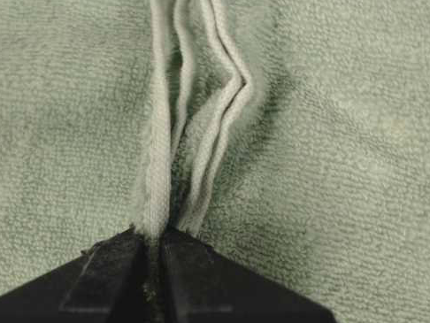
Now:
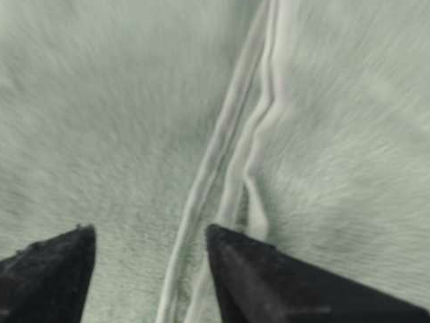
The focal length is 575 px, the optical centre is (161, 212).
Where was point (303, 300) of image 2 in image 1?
on the gripper
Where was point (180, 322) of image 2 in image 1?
out of view
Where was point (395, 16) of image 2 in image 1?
out of view
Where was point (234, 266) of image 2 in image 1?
on the gripper
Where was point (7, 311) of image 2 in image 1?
on the gripper
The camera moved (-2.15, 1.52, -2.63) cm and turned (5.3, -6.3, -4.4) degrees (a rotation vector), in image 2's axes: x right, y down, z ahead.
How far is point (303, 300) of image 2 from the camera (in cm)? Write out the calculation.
Match in image 1: it moves with the camera, so can't triangulate
Depth by eye: about 9.3 cm
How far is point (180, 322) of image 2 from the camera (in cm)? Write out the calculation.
Match in image 1: out of view, so can't triangulate
Depth by eye: about 21.4 cm
